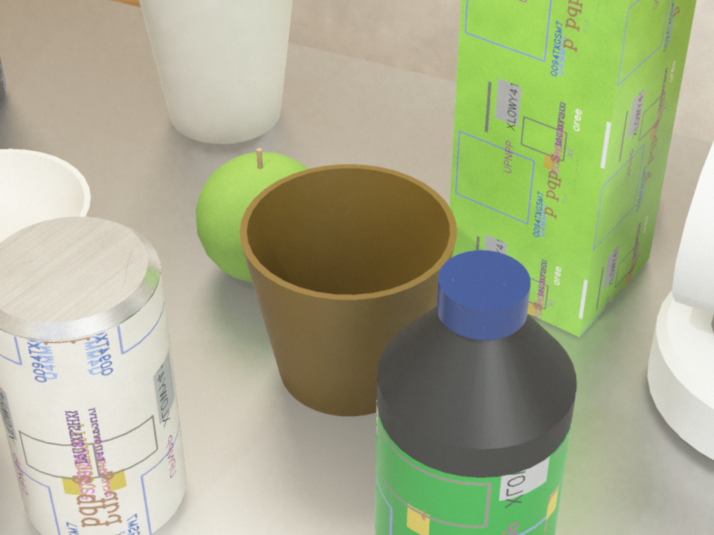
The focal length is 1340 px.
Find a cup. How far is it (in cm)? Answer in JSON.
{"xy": [343, 255], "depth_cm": 61.2}
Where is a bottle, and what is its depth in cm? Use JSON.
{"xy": [473, 410], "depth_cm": 43.8}
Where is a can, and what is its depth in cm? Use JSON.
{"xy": [88, 379], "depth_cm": 46.6}
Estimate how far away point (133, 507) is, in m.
0.52
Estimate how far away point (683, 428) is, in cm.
56.7
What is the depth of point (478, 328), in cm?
43.1
